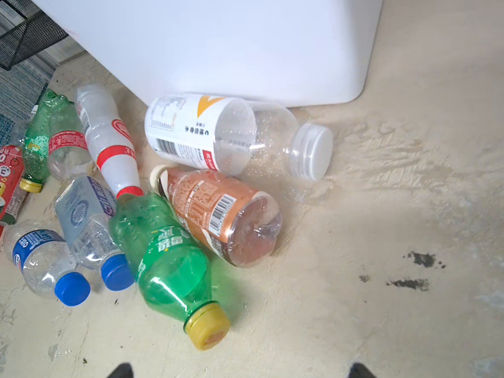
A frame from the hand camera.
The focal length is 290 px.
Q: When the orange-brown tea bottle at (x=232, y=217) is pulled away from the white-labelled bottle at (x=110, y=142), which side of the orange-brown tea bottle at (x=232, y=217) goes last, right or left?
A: left
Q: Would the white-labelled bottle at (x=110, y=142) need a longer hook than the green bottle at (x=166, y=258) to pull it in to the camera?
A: yes
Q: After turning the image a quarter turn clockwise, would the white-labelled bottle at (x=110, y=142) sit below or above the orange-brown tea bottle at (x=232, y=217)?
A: above
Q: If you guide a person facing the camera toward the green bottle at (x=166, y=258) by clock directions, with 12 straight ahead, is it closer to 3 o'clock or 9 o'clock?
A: 3 o'clock
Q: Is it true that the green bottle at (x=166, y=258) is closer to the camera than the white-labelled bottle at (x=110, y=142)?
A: yes
